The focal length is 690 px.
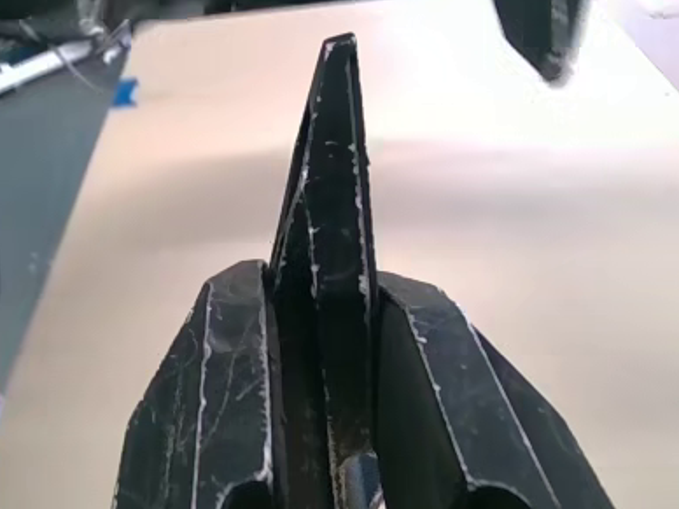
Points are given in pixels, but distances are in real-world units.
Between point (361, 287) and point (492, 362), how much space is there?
18 millimetres

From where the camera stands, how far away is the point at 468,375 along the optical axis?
0.231 feet

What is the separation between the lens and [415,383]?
2.86 inches

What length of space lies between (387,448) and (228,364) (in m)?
0.02

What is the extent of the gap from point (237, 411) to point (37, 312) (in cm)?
33.3

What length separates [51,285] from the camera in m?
0.37

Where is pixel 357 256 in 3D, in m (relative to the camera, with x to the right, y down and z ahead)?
(0.002, 0.000, 0.083)

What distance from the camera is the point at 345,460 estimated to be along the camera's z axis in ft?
0.29

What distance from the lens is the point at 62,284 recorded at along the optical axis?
1.219 ft

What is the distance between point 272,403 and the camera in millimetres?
65

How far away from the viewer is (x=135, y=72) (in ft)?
1.85

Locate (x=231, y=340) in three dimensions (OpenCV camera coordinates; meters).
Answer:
(-0.011, 0.009, 0.072)

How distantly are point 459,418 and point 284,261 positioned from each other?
31mm

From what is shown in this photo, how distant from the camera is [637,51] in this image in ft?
1.70

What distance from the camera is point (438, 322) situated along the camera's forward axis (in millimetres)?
78

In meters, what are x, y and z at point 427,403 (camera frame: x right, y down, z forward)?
(0.008, 0.014, 0.069)

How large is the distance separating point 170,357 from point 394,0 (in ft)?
2.00
